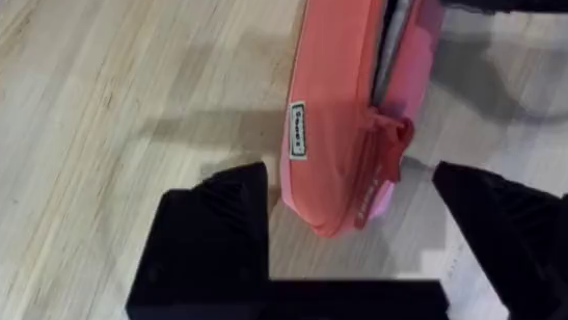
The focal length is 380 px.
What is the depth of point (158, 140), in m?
0.28
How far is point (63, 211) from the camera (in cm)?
28.0
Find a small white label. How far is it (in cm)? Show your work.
Pixel: (297, 106)
Endpoints: (297, 102), (298, 159)
Span in pixels = √((298 − 297)² + (159 − 102)²) = 57 px
Physical span ≈ 3.7 cm
Distance from the camera = focal length × physical span / span in pixels = 380 × 3.7 / 57 = 24.7 cm
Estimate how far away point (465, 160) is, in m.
0.28
